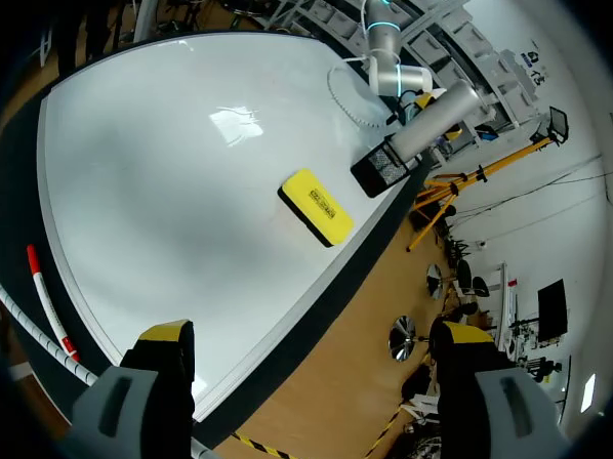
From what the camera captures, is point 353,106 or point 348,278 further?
point 353,106

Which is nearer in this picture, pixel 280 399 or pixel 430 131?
pixel 430 131

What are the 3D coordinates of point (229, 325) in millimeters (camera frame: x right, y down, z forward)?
(-83, 101, 203)

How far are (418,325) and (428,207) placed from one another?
1.130 metres

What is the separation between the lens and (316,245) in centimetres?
29.4

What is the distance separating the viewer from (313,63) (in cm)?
47.8

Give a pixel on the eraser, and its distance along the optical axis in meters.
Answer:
(316, 207), 0.281 meters

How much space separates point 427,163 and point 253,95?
627mm

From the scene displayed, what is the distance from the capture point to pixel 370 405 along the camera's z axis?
107.9 centimetres

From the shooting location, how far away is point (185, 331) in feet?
0.240

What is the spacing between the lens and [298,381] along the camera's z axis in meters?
0.930

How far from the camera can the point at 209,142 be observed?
0.254 m

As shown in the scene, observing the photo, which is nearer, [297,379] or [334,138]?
[334,138]

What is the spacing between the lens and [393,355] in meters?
1.293

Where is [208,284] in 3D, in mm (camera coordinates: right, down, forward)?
(-103, 57, 206)

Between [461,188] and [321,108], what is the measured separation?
1735 millimetres

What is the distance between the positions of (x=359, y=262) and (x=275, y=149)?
0.218 m

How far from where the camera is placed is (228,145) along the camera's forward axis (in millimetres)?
268
